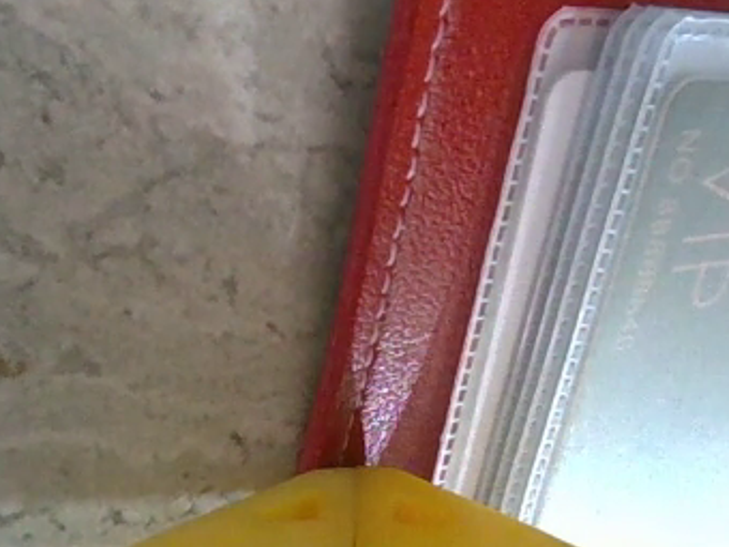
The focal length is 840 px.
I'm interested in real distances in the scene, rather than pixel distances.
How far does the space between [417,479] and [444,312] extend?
0.018 metres

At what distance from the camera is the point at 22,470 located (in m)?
0.077

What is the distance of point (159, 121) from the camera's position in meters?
0.068

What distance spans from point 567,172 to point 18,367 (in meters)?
0.054

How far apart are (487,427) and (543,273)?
20 mm

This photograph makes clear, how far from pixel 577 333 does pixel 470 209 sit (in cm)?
1.9

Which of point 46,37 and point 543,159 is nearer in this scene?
point 46,37

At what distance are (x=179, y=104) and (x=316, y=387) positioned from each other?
0.116ft

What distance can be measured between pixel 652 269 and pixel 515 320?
0.051 ft

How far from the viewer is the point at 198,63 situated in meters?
0.067

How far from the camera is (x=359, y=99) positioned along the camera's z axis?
2.98 inches

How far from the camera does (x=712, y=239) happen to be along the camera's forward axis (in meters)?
0.092

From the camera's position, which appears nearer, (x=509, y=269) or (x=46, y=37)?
(x=46, y=37)

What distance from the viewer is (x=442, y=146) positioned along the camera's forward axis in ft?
0.249

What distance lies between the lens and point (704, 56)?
78mm

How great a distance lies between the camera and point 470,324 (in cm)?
8.8

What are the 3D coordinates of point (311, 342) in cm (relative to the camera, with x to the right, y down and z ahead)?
(-0.5, 0.7, 8.7)

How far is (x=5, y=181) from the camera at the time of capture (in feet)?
0.210

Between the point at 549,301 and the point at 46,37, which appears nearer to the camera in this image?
the point at 46,37

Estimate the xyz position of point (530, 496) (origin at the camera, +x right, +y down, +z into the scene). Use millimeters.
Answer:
(19, 25, 100)

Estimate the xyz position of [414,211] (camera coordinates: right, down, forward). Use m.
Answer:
(0.005, -0.006, 0.078)
